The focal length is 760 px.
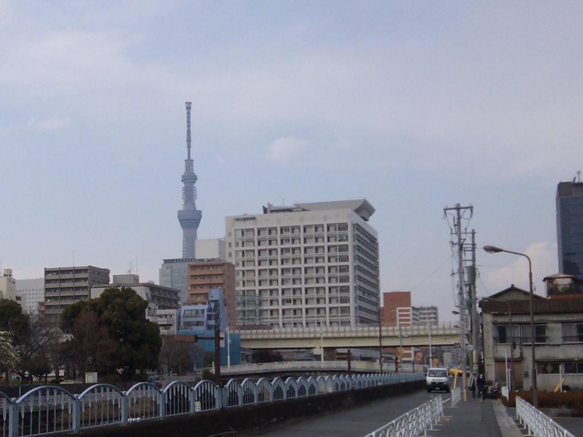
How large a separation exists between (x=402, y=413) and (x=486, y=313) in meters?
30.0

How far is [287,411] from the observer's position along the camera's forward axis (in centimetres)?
2441

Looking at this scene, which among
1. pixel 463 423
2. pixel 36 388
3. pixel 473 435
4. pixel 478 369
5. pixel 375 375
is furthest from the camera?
pixel 478 369

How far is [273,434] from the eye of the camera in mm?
20844

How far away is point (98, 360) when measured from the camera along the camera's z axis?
65938 mm

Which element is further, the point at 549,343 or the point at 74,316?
the point at 74,316

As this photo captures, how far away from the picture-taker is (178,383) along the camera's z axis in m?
18.0

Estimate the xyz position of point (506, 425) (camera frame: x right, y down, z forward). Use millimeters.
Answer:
(7473, 7177, 26203)

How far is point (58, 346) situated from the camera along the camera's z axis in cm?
7019

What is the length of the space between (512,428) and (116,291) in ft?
167

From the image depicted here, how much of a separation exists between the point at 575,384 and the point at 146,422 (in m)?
45.1

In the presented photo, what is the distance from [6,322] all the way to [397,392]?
34883 mm

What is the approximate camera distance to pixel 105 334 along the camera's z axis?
66.2m

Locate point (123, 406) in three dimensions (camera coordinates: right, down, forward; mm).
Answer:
(-3353, 3762, 15109)

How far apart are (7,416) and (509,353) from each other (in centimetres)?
4778

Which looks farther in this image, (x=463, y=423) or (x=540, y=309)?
(x=540, y=309)

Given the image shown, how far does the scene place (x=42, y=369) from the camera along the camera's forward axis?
217 feet

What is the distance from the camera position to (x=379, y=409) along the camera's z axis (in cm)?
3431

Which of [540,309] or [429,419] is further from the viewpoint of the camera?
[540,309]

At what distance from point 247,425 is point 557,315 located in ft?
131

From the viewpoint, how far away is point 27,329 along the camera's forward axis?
67500 mm

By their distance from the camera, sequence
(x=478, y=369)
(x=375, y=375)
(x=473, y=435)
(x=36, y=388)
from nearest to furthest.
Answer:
(x=36, y=388)
(x=473, y=435)
(x=375, y=375)
(x=478, y=369)

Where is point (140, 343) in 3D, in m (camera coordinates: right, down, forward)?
(-13.65, 11.38, 68.50)
